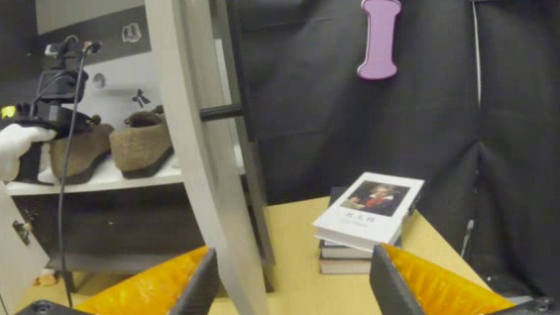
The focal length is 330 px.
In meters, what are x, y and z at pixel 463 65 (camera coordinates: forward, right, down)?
(0.899, 0.618, -0.337)

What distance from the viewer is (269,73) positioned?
2.952 feet

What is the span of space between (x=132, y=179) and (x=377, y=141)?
2.576ft

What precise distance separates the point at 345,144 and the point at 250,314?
2.667 ft

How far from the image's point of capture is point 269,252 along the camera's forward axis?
0.544m

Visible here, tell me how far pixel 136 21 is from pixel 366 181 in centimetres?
71.6

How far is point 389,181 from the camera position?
2.539 feet

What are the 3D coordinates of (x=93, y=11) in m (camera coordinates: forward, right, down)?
(0.584, -0.451, -0.378)

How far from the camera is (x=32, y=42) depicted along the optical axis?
54.0 centimetres

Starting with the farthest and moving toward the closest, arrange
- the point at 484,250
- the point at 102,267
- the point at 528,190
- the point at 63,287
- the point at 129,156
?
the point at 484,250, the point at 528,190, the point at 63,287, the point at 102,267, the point at 129,156

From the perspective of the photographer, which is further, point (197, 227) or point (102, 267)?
point (197, 227)

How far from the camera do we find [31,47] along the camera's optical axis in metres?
0.539

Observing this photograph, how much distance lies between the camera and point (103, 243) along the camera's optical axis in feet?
1.929

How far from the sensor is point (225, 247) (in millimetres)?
213

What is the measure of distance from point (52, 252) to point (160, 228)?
0.276 metres

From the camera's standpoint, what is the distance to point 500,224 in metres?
0.977

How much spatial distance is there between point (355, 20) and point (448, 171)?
0.696m

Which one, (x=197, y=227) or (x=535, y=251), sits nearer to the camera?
(x=197, y=227)

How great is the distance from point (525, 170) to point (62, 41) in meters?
1.405

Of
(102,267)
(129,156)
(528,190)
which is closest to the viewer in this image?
(129,156)

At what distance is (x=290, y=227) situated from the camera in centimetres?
81.2

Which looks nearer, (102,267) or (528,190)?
(102,267)

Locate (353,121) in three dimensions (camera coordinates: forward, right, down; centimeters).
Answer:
(97.8, 23.1, -12.7)
